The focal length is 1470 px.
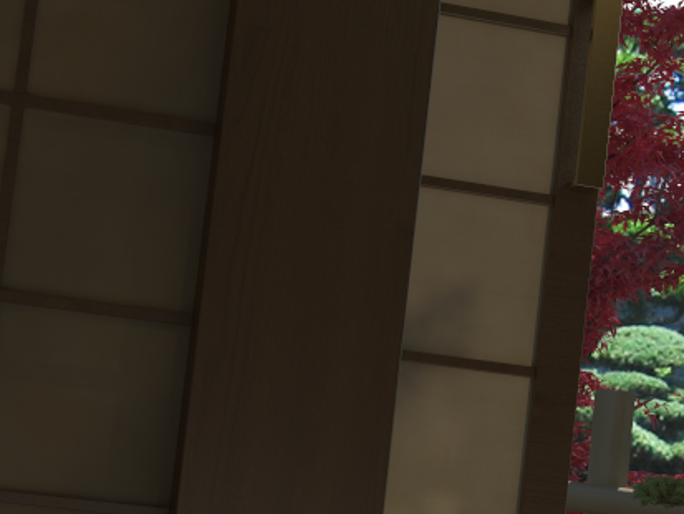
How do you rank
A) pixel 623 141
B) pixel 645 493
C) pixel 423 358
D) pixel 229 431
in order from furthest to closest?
pixel 623 141
pixel 645 493
pixel 423 358
pixel 229 431

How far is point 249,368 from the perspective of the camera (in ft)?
5.95

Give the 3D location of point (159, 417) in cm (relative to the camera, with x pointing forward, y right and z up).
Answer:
(188, -23, -21)

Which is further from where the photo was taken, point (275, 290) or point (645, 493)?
point (645, 493)

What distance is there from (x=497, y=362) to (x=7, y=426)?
0.69 meters

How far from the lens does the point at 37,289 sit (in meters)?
1.86

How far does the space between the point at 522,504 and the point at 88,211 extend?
2.40ft

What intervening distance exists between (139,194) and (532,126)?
0.60 metres

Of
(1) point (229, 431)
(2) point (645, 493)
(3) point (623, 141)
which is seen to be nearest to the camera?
(1) point (229, 431)

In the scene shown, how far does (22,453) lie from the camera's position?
1.84 m

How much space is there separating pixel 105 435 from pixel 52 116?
16.2 inches

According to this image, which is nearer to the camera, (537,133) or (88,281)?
(88,281)

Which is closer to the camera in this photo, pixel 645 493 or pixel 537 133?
pixel 537 133

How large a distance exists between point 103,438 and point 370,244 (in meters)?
0.42

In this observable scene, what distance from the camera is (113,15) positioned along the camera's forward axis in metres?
1.93

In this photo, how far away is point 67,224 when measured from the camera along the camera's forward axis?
1880 mm

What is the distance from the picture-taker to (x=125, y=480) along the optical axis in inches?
73.1

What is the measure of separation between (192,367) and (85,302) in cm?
17

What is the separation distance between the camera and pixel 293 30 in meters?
1.87

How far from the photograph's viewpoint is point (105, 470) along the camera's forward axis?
6.08 feet

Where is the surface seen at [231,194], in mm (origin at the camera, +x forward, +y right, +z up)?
(1834, -138, 76)

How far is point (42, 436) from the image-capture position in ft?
6.05

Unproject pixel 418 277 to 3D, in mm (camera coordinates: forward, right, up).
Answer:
(2083, 108, -30)
